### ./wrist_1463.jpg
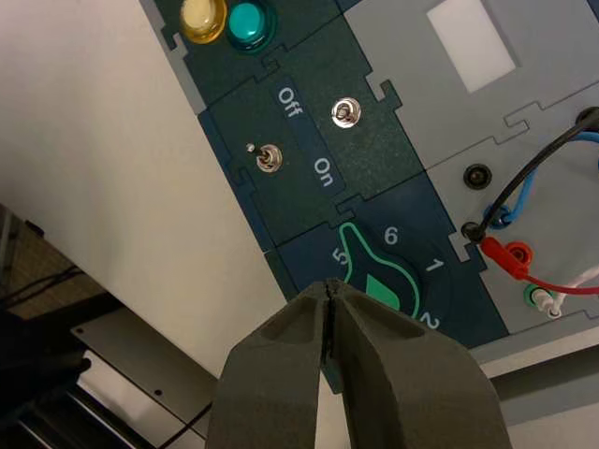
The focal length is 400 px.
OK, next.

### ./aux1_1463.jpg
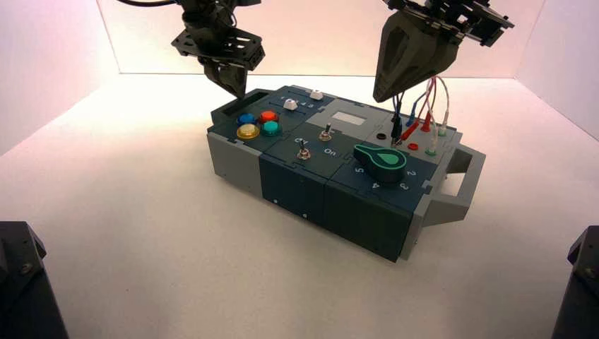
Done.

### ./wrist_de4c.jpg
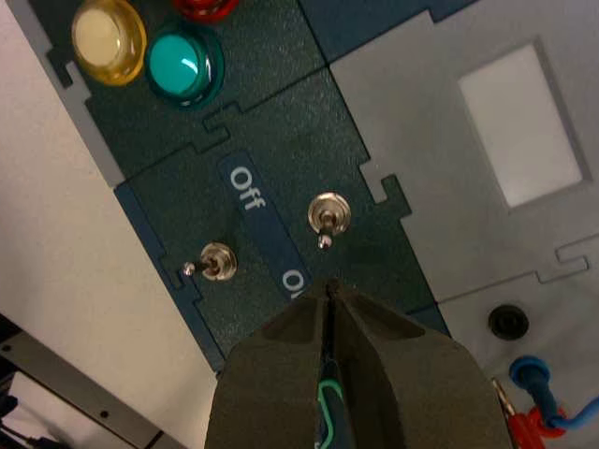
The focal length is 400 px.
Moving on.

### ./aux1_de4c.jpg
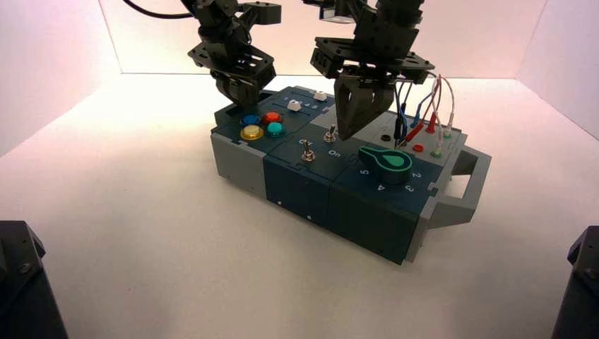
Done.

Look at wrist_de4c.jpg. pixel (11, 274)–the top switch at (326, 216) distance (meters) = 0.31
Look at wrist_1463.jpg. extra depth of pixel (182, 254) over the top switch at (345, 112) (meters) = 0.16
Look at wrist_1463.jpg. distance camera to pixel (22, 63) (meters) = 0.42
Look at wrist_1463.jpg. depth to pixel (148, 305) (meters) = 0.40
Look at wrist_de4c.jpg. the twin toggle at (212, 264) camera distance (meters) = 0.17
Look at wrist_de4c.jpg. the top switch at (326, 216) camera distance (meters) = 0.16
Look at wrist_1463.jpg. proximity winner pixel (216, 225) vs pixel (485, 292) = pixel (485, 292)
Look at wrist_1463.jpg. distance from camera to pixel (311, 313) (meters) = 0.10
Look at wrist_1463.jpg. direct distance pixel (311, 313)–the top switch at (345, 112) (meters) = 0.15
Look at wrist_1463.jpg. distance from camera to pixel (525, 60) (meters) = 0.19
